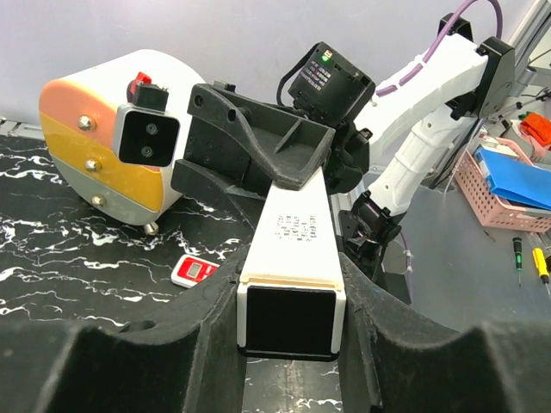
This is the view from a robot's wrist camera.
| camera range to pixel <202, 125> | 26.9 centimeters. |
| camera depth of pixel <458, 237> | 82.6 centimeters. |
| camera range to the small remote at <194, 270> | 62.1 centimeters. |
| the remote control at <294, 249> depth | 11.6 centimeters. |
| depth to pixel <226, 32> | 70.4 centimeters. |
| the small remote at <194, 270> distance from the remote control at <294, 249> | 53.2 centimeters. |
